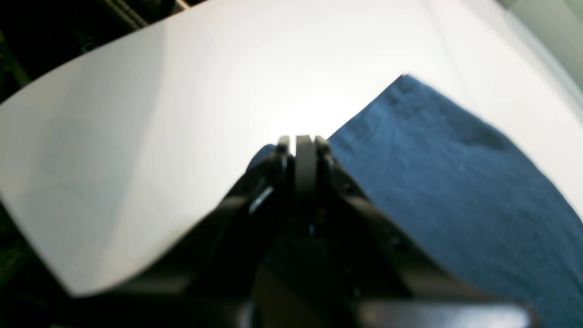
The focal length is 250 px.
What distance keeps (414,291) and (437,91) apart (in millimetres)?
386

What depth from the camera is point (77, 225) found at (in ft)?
0.597

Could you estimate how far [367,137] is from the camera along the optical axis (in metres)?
0.290

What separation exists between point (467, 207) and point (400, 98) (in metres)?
0.159

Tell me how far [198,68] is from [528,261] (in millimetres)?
431

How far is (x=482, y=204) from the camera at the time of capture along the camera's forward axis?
0.968 ft

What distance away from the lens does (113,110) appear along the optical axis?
0.225 metres

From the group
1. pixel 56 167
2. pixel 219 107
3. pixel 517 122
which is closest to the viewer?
pixel 56 167

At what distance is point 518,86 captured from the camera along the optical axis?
432 millimetres

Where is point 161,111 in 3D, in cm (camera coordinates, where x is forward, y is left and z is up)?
(23.7, 12.9, 5.3)

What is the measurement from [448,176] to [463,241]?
3.03 inches

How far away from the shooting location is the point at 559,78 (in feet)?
1.627

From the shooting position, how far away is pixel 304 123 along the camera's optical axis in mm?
276

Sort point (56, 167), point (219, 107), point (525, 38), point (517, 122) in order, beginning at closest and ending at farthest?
1. point (56, 167)
2. point (219, 107)
3. point (517, 122)
4. point (525, 38)

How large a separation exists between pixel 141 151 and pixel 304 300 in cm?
18.8

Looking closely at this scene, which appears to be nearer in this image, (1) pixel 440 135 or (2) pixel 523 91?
(1) pixel 440 135

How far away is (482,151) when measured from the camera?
1.095 feet

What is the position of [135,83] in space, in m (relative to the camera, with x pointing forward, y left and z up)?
(0.242, 0.158, 0.082)

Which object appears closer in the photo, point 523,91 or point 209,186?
point 209,186

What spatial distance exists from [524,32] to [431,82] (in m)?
0.381

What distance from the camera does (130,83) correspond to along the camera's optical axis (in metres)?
0.241

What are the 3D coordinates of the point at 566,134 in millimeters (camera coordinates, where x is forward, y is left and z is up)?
(413, -462, 55)

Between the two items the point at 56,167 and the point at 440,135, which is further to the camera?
the point at 440,135
